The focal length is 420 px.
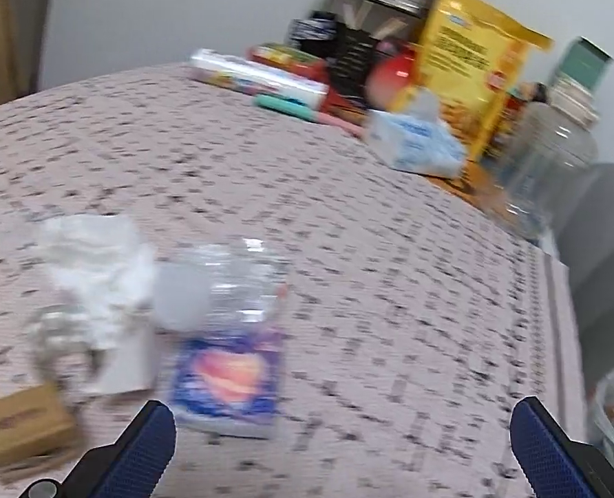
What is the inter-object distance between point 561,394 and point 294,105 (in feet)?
1.612

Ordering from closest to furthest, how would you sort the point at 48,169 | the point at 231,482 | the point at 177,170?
the point at 231,482
the point at 48,169
the point at 177,170

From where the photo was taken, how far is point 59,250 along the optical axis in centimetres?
18.4

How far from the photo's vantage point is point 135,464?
0.084 meters

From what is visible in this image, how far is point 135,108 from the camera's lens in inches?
18.05

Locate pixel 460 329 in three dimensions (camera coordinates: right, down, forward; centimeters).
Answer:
(12.9, 6.7, 33.6)

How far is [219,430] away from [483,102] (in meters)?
0.679

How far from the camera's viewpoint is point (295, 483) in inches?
7.46

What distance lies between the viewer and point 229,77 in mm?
574

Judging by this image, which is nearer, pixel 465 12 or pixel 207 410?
pixel 207 410

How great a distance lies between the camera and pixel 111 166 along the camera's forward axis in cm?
35.2

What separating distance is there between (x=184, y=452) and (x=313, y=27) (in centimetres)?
92.3

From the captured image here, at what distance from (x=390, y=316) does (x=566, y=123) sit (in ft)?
1.245

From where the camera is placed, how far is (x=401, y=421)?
24.0 cm

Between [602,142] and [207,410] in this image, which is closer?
[207,410]

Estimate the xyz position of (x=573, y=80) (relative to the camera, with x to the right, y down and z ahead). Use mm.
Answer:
(567, -383, 736)

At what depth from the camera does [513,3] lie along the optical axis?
30.53 inches
